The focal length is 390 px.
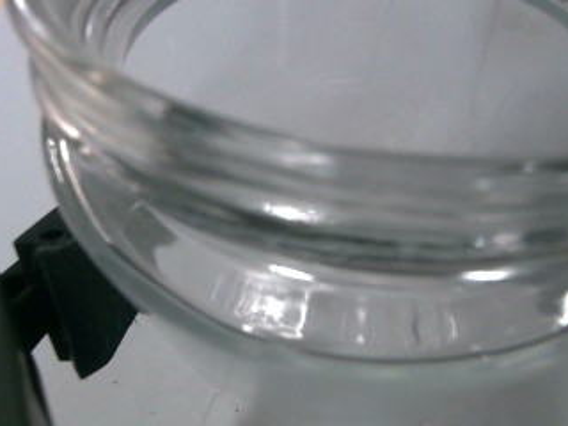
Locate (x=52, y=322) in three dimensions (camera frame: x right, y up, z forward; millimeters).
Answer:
(-42, -20, 73)

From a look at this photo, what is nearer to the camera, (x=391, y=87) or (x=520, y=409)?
(x=520, y=409)

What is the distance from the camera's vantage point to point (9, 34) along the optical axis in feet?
1.011

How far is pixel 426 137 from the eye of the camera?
248mm

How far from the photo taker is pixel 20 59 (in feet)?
0.961

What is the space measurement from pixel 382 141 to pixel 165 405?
0.619 feet

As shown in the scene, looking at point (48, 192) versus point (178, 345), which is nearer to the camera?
point (178, 345)

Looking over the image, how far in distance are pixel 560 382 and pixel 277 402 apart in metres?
0.130

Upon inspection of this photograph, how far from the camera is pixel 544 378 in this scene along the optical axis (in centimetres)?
16.8

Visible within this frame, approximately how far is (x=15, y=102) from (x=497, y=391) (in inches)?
13.05

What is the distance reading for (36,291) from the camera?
2.85 inches

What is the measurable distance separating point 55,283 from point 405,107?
24.7 centimetres

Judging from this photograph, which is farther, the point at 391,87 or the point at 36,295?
the point at 391,87

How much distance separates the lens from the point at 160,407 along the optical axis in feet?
0.548

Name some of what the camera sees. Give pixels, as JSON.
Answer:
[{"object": "clear glass jar", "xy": [362, 205]}]

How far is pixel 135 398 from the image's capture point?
0.169 meters

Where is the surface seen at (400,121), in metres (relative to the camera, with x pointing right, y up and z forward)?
(0.080, 0.062, 0.258)

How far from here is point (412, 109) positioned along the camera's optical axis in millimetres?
265
